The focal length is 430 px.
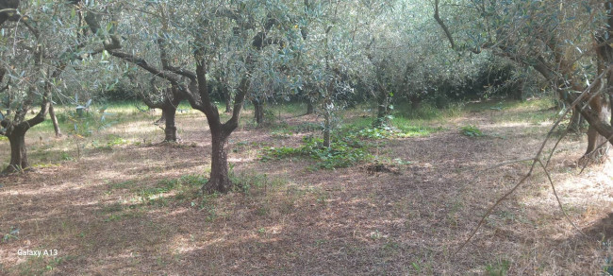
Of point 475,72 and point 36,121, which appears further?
point 475,72

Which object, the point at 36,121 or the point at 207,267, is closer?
the point at 207,267

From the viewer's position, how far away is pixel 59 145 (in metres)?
12.8

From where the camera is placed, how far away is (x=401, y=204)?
6.52 metres

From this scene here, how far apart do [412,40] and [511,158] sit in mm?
5819

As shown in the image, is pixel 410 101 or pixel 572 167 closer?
pixel 572 167

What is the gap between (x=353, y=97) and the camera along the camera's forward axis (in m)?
19.6

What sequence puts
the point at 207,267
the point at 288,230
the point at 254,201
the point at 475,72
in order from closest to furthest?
the point at 207,267 → the point at 288,230 → the point at 254,201 → the point at 475,72

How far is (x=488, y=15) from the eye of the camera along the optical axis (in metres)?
5.30

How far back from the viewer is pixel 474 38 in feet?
18.6

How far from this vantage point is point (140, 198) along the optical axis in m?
7.32

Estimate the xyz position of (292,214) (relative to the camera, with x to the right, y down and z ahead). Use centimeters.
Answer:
(-20, 112, 634)

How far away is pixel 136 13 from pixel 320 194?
12.8ft

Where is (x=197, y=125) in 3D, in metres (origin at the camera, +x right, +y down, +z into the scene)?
(-4.39, -0.51, 17.41)

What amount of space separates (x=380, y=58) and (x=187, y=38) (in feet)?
29.9

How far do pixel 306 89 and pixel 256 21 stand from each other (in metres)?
3.31

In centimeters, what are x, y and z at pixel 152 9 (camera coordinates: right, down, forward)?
(-220, -182, 615)

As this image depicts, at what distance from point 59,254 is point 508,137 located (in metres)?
10.7

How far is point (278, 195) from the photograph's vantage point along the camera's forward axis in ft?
23.6

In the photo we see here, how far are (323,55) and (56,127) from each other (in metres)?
10.8

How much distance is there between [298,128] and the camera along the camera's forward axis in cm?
1409

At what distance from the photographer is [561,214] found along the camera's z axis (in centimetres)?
570

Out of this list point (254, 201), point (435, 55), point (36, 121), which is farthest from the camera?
point (435, 55)
